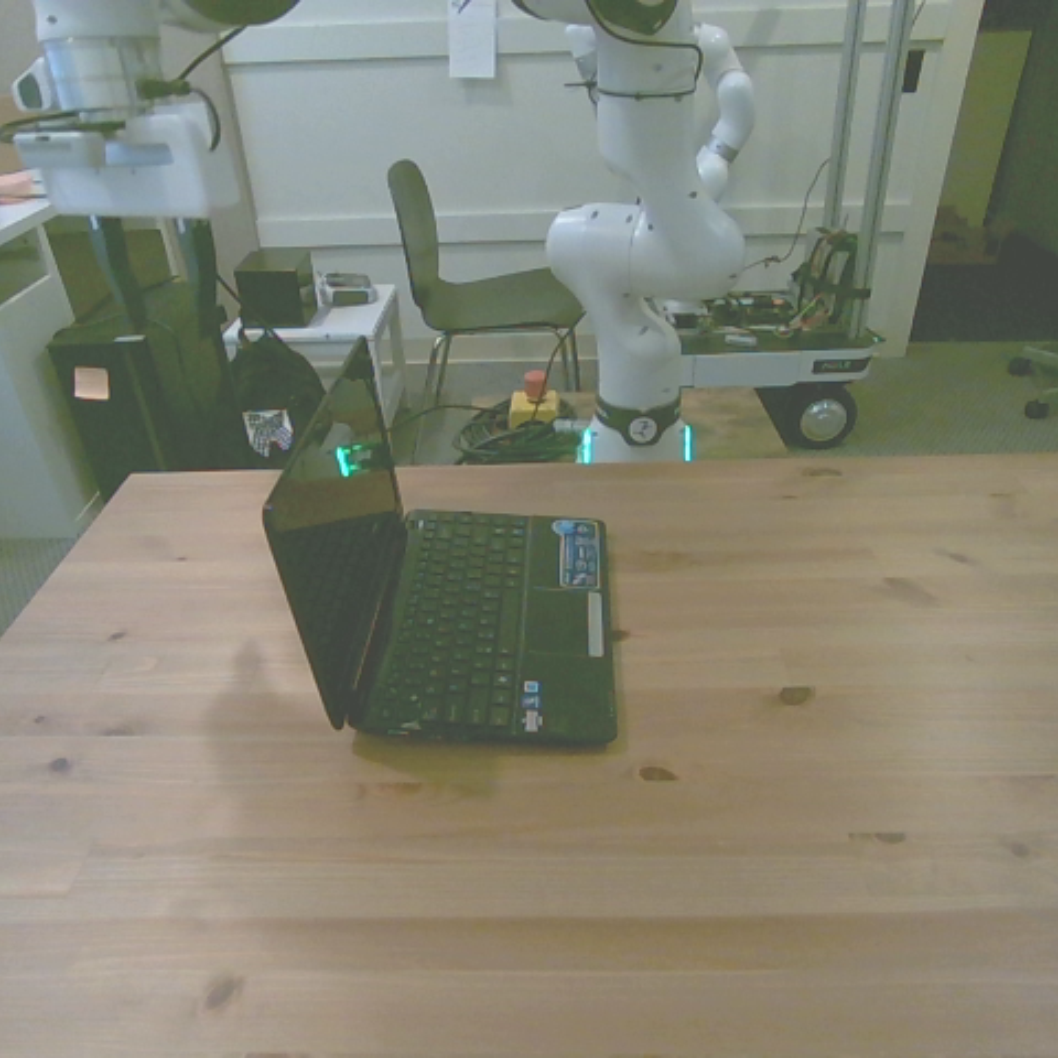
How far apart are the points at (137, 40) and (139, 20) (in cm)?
1.5
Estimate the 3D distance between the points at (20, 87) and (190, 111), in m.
0.156
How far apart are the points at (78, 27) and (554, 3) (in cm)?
46.0
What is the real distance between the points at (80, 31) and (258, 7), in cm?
13.2
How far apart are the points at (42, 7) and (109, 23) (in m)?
0.046
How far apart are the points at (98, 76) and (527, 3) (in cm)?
47.2
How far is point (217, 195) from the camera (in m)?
0.658
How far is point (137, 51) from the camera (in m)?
0.641
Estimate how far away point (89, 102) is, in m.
0.640
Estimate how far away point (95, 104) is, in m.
0.641
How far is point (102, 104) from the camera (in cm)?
64.2
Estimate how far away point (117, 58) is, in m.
0.633
